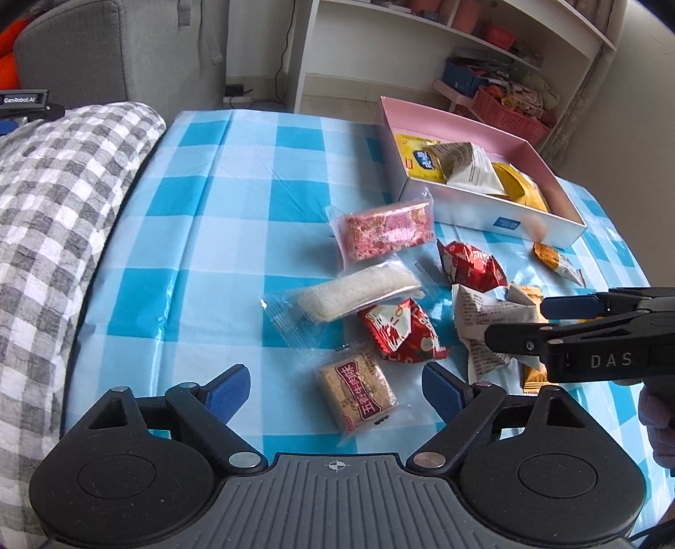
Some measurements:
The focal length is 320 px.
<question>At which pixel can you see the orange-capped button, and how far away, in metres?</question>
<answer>Not in the image.</answer>
